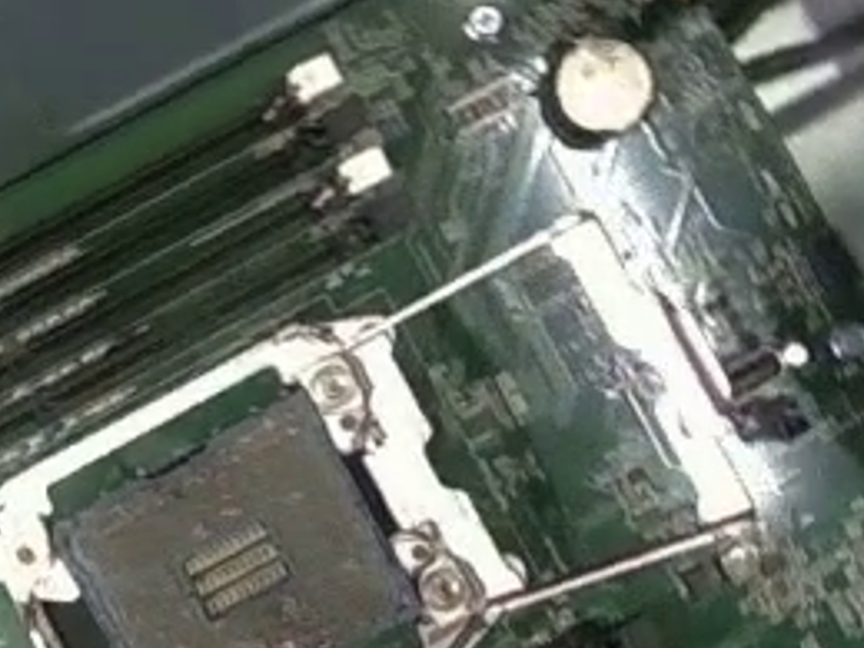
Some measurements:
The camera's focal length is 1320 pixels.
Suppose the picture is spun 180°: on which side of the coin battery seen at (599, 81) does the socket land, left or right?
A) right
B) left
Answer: A
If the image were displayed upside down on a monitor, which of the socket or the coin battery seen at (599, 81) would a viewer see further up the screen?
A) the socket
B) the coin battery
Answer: A
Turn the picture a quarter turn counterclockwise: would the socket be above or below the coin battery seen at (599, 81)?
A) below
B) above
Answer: A
